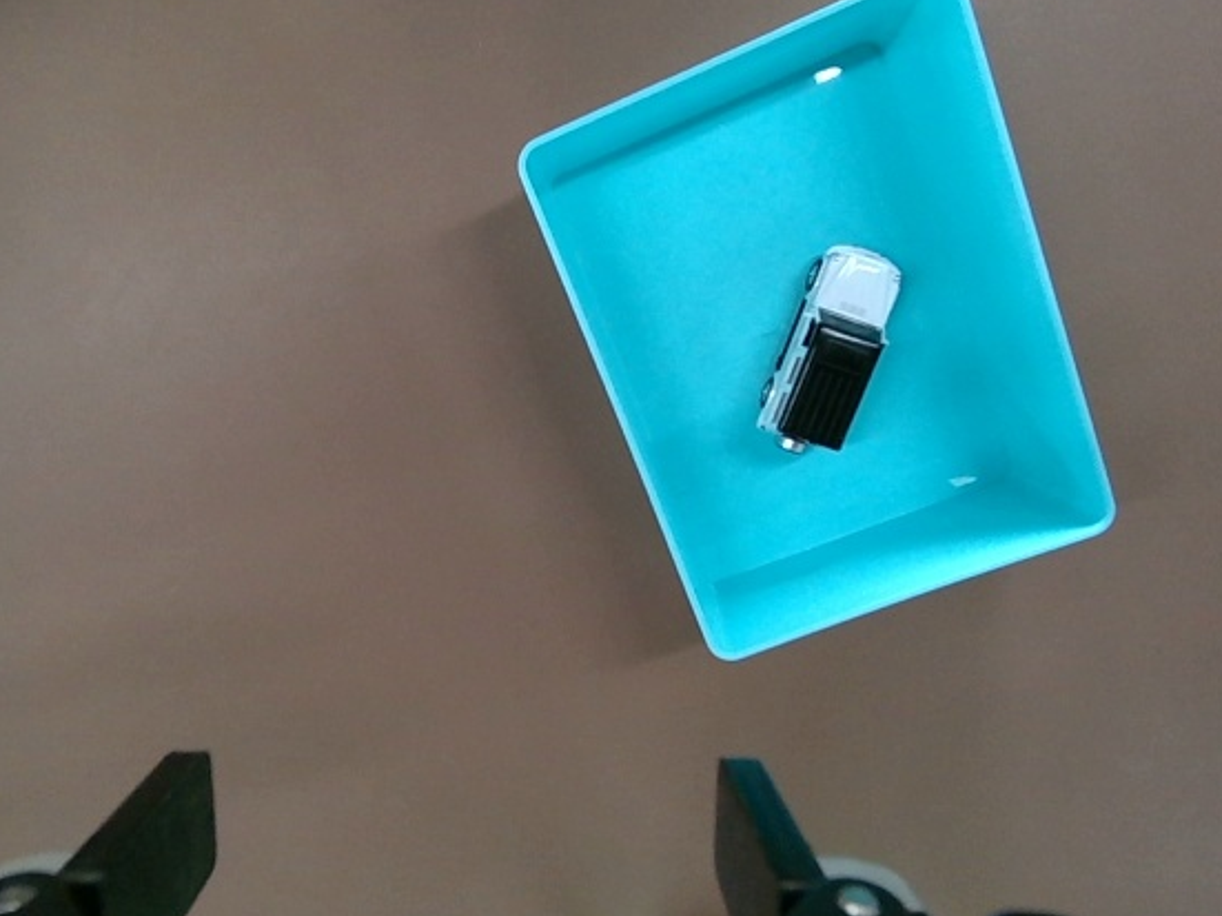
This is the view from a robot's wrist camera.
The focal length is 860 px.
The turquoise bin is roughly 26.3 cm across.
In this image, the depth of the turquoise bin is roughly 54.1 cm.
